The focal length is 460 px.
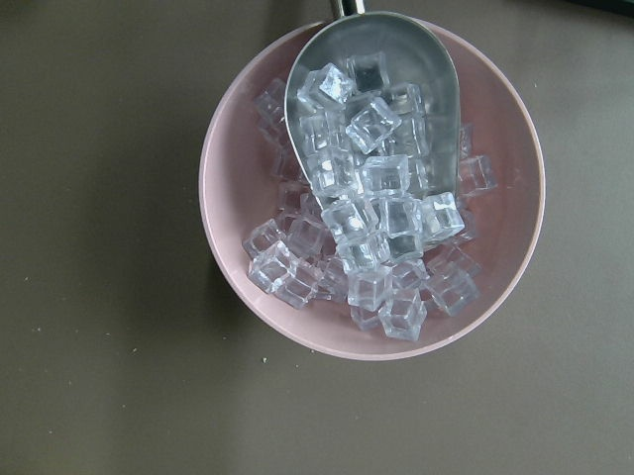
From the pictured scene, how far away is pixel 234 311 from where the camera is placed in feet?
1.156

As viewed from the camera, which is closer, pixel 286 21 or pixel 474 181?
pixel 474 181

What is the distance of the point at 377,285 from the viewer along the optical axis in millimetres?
278

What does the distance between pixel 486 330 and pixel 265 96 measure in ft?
0.795

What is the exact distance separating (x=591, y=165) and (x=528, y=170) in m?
0.131

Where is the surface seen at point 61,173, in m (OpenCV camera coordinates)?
(-0.195, -0.047, 0.348)

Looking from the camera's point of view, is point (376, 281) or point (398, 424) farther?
point (398, 424)

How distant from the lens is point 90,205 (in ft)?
1.144

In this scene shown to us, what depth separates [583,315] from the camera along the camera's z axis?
363 mm

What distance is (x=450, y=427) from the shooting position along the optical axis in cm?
35.7

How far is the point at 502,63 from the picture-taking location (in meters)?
0.364

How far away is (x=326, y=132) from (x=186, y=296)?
6.80 inches

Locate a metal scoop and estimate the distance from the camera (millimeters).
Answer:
(432, 69), 259 millimeters

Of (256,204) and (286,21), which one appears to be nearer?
(256,204)

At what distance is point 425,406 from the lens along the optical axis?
35.7cm

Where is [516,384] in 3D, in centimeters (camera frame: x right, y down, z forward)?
(15.6, 11.7, 36.0)

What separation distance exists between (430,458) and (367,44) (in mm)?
305

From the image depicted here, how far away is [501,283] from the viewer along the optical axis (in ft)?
0.886
